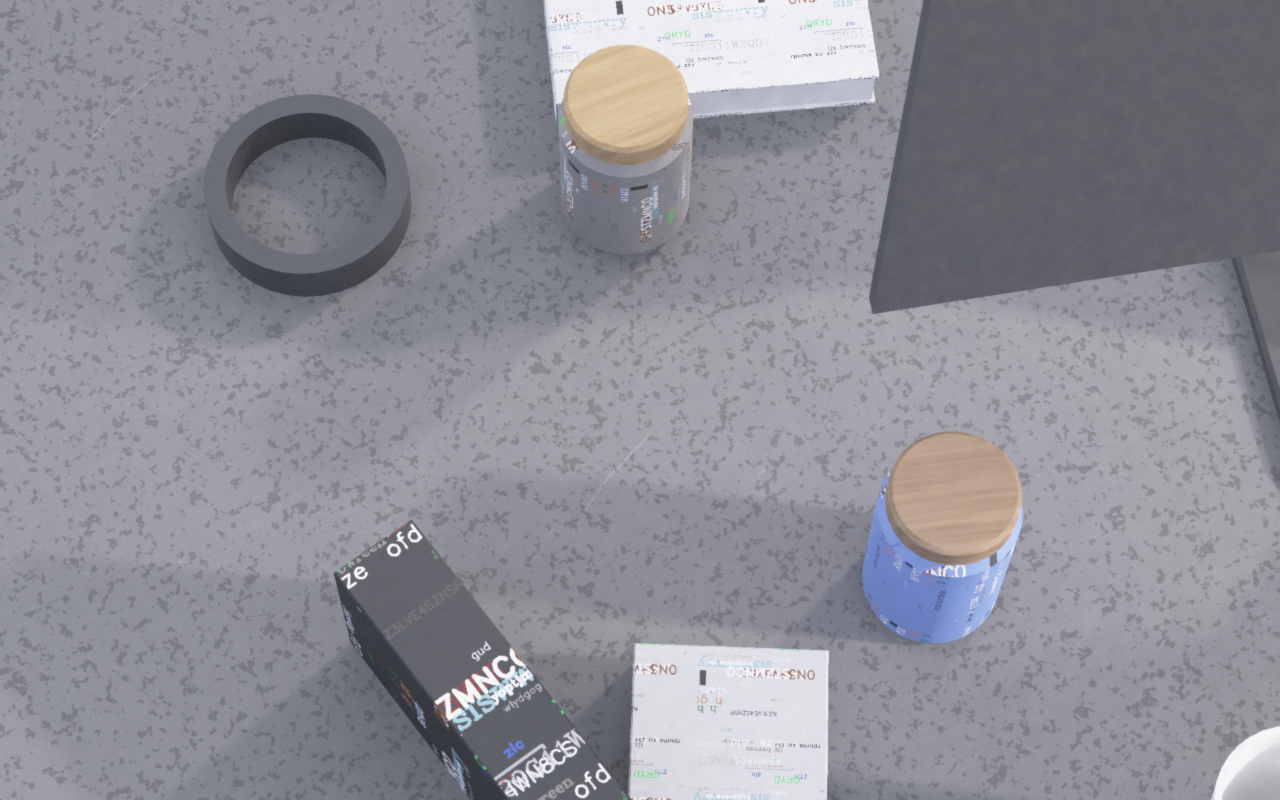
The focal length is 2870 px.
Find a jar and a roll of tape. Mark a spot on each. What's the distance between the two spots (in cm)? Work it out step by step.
Jar: at (625, 149), depth ≈ 127.4 cm
Roll of tape: at (285, 128), depth ≈ 137.8 cm
Offset in the image plane ≈ 16.5 cm
Depth offset = 137.8 − 127.4 = 10.4 cm
Distance = √(offset in the image plane² + depth offset²) = √(16.5² + 10.4²) = 19.5 cm
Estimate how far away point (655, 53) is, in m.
1.294
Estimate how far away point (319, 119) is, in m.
1.373
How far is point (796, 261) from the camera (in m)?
1.365
